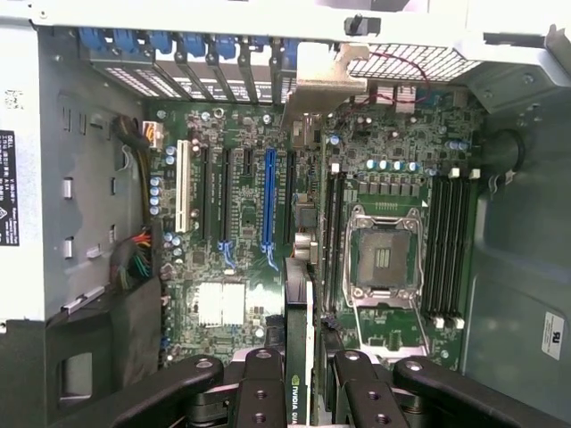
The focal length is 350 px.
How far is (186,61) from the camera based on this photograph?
0.743 feet

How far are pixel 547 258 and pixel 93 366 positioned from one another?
0.325m

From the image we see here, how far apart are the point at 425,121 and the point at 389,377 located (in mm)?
293

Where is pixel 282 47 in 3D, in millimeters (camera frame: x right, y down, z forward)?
(-2, -109, 223)

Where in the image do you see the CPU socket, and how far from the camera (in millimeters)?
(384, 259), 350 millimeters

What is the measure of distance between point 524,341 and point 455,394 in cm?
24.4

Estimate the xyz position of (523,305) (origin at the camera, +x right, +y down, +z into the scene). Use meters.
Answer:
(0.191, 0.070, 0.278)

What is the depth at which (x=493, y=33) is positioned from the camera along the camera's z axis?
201 millimetres

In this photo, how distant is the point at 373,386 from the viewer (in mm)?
87

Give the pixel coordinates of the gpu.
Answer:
(298, 300)

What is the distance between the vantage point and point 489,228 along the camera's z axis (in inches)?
13.06

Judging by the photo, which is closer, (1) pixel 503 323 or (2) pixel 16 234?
(2) pixel 16 234

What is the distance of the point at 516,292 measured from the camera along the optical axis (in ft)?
0.943

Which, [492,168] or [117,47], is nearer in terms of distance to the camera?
[117,47]

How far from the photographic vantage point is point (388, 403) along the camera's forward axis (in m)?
0.080

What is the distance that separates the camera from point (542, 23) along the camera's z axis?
7.96 inches

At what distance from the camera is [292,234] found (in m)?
0.344

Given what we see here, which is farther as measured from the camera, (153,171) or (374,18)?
(153,171)

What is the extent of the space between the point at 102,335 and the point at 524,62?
0.312 meters

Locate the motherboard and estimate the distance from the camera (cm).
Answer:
(245, 223), 34.5 cm
